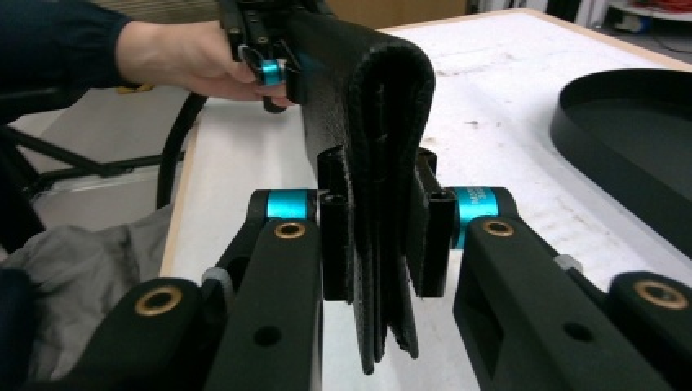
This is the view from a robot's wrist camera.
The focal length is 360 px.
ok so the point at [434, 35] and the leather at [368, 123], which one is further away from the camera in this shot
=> point at [434, 35]
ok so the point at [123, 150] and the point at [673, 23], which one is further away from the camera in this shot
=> point at [673, 23]
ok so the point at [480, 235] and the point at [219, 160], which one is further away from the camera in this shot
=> point at [219, 160]
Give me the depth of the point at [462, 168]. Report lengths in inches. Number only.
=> 10.9
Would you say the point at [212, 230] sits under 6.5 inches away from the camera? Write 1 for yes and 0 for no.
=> 0
